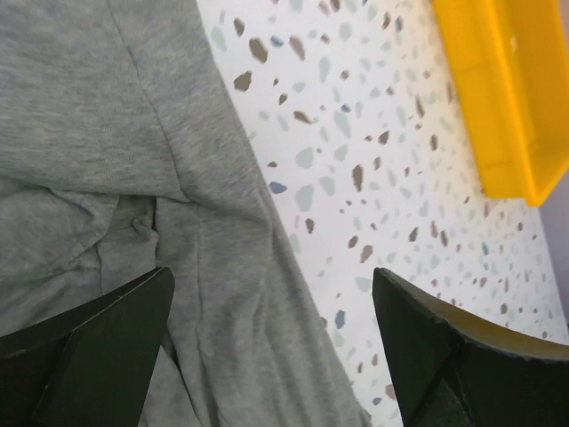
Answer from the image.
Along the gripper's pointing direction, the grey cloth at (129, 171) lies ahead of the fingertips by 0.051m.
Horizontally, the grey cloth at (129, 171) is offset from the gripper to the left.
